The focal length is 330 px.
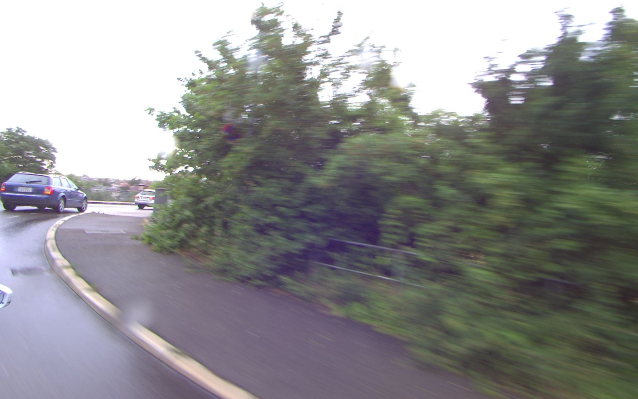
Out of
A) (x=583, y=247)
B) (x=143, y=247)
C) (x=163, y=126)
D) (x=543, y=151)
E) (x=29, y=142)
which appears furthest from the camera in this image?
(x=29, y=142)

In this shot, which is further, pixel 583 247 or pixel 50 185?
pixel 50 185

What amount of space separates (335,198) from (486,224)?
2.37 meters

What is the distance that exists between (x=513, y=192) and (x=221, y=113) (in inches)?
192

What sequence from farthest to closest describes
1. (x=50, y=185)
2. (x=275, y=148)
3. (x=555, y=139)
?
(x=50, y=185) > (x=275, y=148) > (x=555, y=139)

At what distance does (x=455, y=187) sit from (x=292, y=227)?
2.68 m

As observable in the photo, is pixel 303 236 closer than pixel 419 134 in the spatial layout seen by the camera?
No

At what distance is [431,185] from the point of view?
5241mm

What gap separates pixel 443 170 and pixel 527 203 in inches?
51.4

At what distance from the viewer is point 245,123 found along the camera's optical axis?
6.69m

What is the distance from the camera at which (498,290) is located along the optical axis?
153 inches

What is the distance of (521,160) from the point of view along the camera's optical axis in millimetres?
4434

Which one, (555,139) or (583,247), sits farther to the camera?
(555,139)

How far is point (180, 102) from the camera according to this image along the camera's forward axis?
21.7ft

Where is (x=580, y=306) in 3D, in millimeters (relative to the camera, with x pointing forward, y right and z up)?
(4210, 3335, -1211)

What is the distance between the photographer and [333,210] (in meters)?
5.95

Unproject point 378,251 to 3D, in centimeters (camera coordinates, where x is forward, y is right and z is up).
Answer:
(576, 102, -73)

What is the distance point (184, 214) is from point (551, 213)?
653 cm

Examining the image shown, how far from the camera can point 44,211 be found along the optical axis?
13592 mm

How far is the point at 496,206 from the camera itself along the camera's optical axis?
4569mm

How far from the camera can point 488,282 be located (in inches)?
147

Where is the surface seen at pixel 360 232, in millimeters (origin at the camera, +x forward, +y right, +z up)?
(5726, 689, -398)

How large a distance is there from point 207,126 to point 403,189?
14.5 ft
